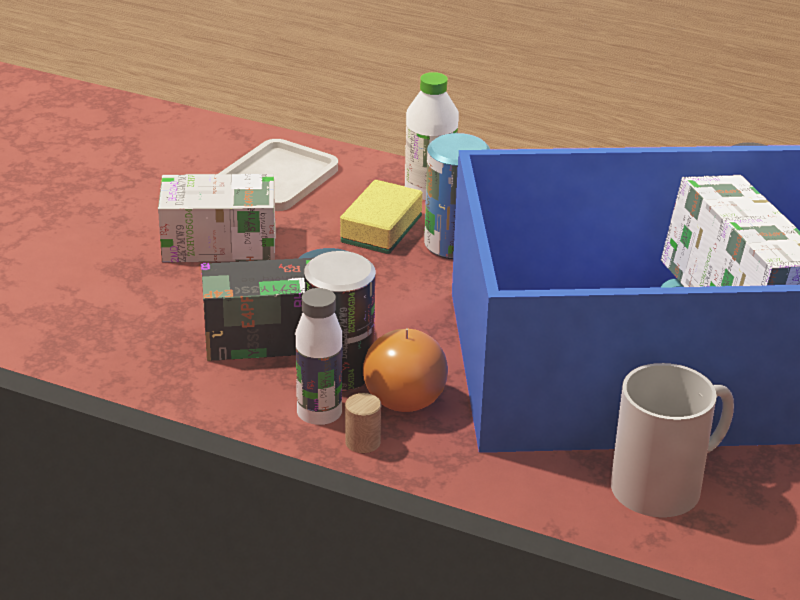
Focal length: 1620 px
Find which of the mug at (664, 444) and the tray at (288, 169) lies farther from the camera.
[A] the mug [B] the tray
[B] the tray

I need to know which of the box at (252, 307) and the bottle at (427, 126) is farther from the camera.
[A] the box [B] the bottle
[B] the bottle

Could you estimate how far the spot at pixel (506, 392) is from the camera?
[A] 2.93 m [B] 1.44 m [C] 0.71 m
[B] 1.44 m

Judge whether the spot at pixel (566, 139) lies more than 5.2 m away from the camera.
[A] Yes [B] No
[B] No

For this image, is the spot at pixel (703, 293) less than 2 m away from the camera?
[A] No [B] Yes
[B] Yes

